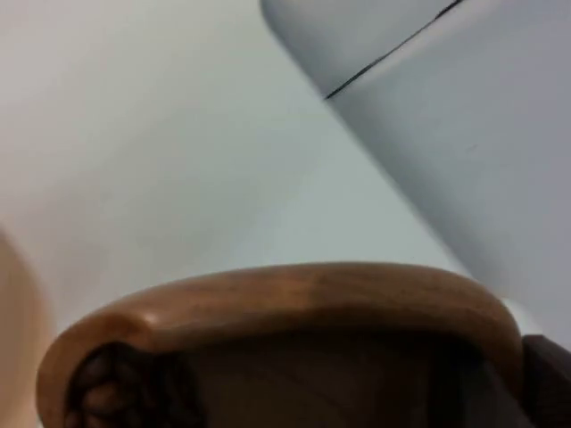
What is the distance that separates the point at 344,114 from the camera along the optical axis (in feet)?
1.66

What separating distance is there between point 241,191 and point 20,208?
0.521 feet

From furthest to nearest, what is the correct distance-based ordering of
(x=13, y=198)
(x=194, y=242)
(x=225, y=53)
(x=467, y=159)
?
1. (x=467, y=159)
2. (x=225, y=53)
3. (x=194, y=242)
4. (x=13, y=198)

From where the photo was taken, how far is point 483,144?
48.2cm

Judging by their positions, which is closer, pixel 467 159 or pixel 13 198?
pixel 13 198

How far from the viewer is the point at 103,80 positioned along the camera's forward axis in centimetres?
40.5

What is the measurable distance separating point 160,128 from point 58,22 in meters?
0.10

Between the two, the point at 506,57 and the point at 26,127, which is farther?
the point at 506,57

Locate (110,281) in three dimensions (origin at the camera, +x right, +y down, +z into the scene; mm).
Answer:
(-119, 36, 374)

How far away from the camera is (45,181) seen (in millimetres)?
370

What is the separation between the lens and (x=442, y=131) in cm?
50.1

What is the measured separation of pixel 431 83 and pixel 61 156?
0.31m

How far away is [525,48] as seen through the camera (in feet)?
1.31

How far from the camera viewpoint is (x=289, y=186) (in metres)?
0.46

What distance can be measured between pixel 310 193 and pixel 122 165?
157 mm

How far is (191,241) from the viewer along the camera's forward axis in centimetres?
40.7

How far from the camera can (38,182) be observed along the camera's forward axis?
0.37 meters

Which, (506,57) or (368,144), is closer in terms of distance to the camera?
(506,57)

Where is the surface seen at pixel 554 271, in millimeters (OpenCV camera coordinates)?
(261, 41, 531)

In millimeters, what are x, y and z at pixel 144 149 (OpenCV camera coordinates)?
(-104, -60, 407)

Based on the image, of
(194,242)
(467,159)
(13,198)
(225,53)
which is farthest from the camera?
(467,159)

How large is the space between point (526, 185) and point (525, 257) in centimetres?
9.4

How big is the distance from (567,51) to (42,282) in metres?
0.39
